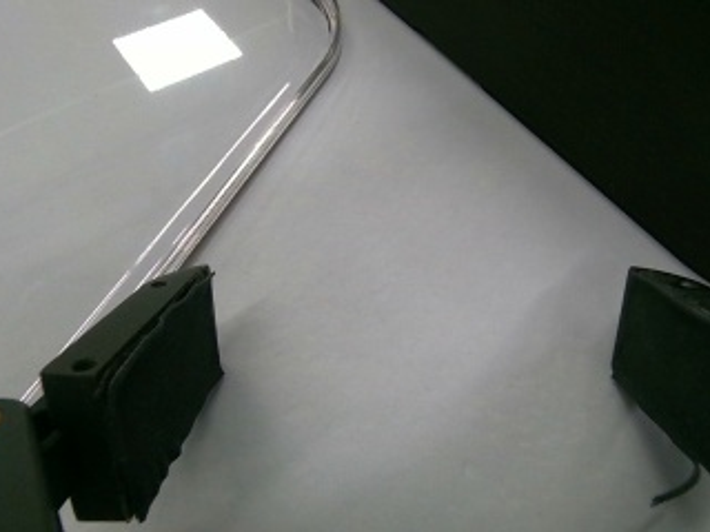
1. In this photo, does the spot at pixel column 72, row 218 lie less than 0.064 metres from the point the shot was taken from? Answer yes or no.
No
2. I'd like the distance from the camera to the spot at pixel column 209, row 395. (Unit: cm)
9.8
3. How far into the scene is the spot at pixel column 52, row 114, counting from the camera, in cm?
13.8
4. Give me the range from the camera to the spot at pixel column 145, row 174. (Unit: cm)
12.7
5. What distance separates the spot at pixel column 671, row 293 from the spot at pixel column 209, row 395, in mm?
86
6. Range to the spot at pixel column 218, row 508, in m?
0.089
